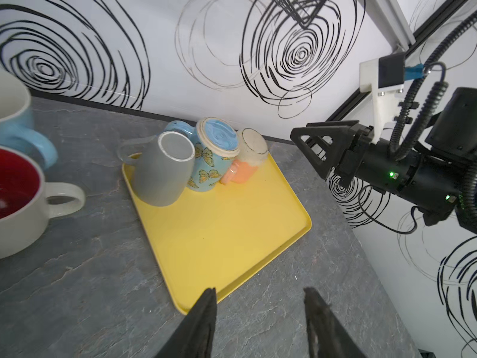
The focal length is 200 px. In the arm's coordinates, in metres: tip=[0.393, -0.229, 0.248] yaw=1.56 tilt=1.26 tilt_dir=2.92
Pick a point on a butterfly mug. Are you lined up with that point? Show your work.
Butterfly mug: at (212, 136)
Spot straight below the gripper: (148, 347)
Gap right in the image ≈ -0.013 m (measured parallel to the ground, though from here the point appears right of the landing spot)
Gap up in the image ≈ 0.249 m
Image right, in the arm's axes = (cos(yaw), sin(yaw)) = (cos(1.56), sin(1.56)) = (0.011, 1.000)
Image up, in the arm's axes = (-sin(yaw), cos(yaw)) = (-1.000, 0.011)
Move = gap right × image right + gap up × image up = -0.013 × (0.011, 1.000) + 0.249 × (-1.000, 0.011) = (-0.249, -0.010) m
Goal = tip + move = (0.393, -0.229) + (-0.249, -0.010) = (0.144, -0.239) m
Length of the move = √((-0.249)² + (-0.010)²) = 0.249 m
Lined up (within 0.02 m)? 0.249 ≥ 0.02, so no
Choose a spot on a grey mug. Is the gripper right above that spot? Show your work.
Grey mug: at (164, 163)
Spot straight below the gripper: (148, 347)
Gap right in the image ≈ -0.062 m (measured parallel to the ground, though from here the point appears right of the landing spot)
Gap up in the image ≈ 0.179 m
Image right, in the arm's axes = (cos(yaw), sin(yaw)) = (cos(1.56), sin(1.56)) = (0.011, 1.000)
Image up, in the arm's axes = (-sin(yaw), cos(yaw)) = (-1.000, 0.011)
Move = gap right × image right + gap up × image up = -0.062 × (0.011, 1.000) + 0.179 × (-1.000, 0.011) = (-0.180, -0.060) m
Goal = tip + move = (0.393, -0.229) + (-0.180, -0.060) = (0.213, -0.289) m
Length of the move = √((-0.180)² + (-0.060)²) = 0.190 m
Lined up (within 0.02 m)? 0.190 ≥ 0.02, so no
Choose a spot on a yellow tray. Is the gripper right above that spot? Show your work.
Yellow tray: at (216, 236)
Spot straight below the gripper: (148, 347)
Gap right in the image ≈ 0.062 m
Gap up in the image ≈ 0.154 m
Image right, in the arm's axes = (cos(yaw), sin(yaw)) = (cos(1.56), sin(1.56)) = (0.011, 1.000)
Image up, in the arm's axes = (-sin(yaw), cos(yaw)) = (-1.000, 0.011)
Move = gap right × image right + gap up × image up = 0.062 × (0.011, 1.000) + 0.154 × (-1.000, 0.011) = (-0.153, 0.064) m
Goal = tip + move = (0.393, -0.229) + (-0.153, 0.064) = (0.240, -0.165) m
Length of the move = √((-0.153)² + 0.064²) = 0.166 m
Lined up (within 0.02 m)? 0.166 ≥ 0.02, so no
